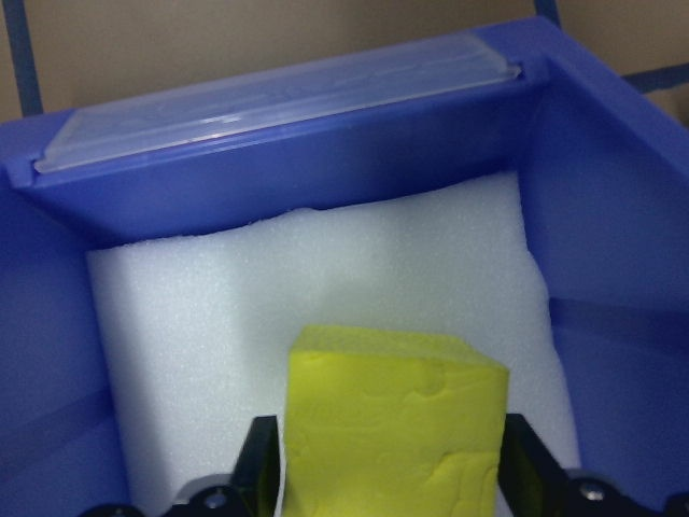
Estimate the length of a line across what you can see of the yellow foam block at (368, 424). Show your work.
True size ≈ 5.8 cm
Opposite edges: (285, 420), (502, 432)
Apparent size = √((502 − 285)² + (432 − 420)²) = 217 px
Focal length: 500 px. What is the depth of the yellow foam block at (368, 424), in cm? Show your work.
Depth = focal length × true size / apparent size = 500 × 5.8 / 217 = 13.4 cm
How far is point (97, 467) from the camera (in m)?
0.18
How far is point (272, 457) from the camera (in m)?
0.13
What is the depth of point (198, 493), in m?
0.11
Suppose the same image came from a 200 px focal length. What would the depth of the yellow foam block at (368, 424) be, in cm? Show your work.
Depth = focal length × true size / apparent size = 200 × 5.8 / 217 = 5.3 cm
